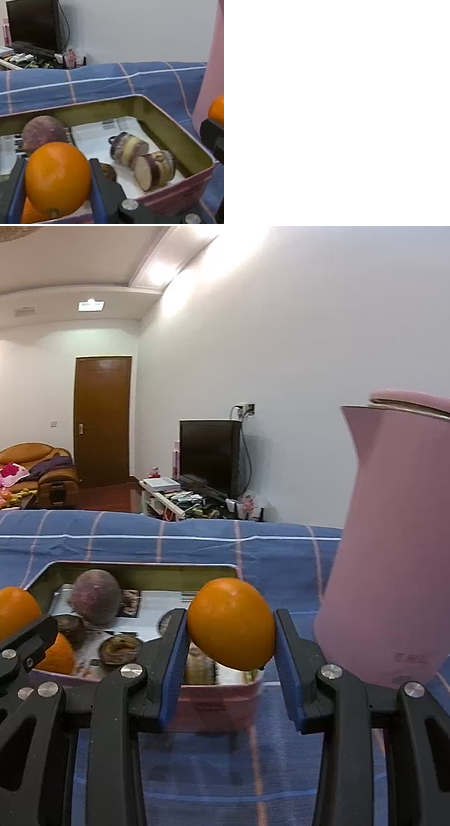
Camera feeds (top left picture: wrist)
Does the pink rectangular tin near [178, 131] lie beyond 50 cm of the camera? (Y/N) N
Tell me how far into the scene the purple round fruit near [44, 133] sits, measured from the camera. approx. 20.4 cm
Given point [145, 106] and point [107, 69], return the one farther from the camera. point [107, 69]
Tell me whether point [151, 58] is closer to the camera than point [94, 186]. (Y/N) N
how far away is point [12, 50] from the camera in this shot approx. 185.8 cm
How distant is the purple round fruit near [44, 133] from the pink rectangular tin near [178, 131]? approx. 14.2 cm
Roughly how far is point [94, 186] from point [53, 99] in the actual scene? approx. 21.1 cm
